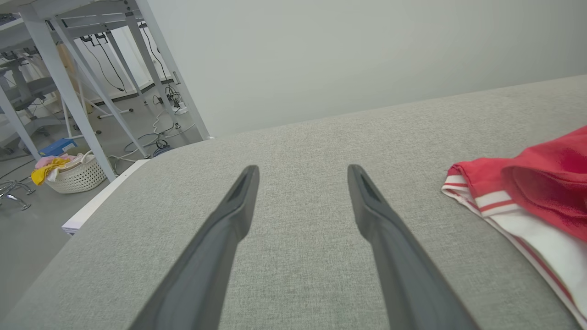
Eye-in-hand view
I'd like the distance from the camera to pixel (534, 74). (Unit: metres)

0.572 m or so.

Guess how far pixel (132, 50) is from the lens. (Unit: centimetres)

It's roughly 242.1 cm from the lens.

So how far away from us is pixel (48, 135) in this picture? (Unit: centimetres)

I'd say 205.3 cm.

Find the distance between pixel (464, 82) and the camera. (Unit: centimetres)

Depth: 59.5 cm.

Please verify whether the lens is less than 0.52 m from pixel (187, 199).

Yes

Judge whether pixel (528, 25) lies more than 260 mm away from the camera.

Yes

